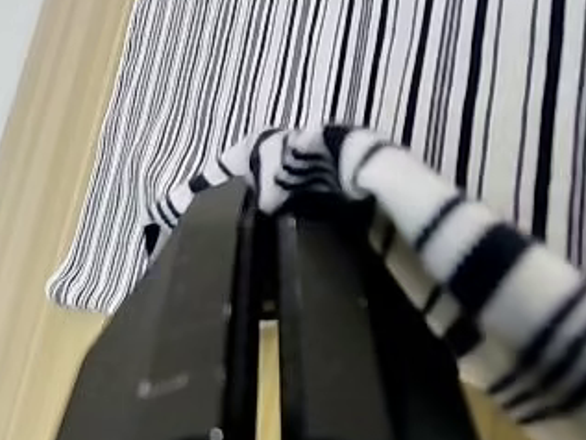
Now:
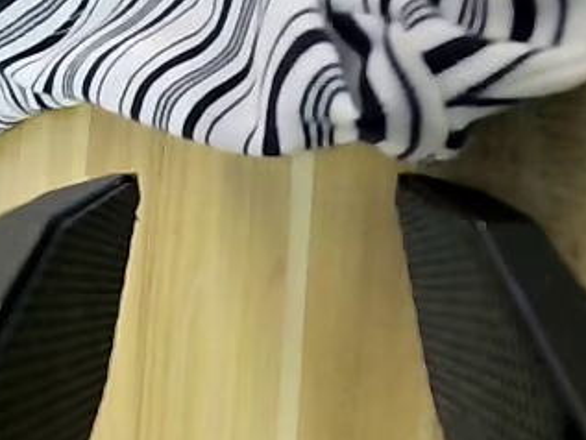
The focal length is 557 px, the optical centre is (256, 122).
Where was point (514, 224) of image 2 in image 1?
on the gripper
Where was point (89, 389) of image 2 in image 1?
on the gripper
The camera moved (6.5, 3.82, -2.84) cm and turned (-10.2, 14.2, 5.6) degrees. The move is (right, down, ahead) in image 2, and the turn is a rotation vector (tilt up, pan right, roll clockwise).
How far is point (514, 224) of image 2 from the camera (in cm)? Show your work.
Same point in image 1: it moves with the camera, so can't triangulate
Depth by eye ≈ 6.9 cm
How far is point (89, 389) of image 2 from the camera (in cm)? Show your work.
Same point in image 1: it moves with the camera, so can't triangulate
Depth by eye ≈ 8.1 cm
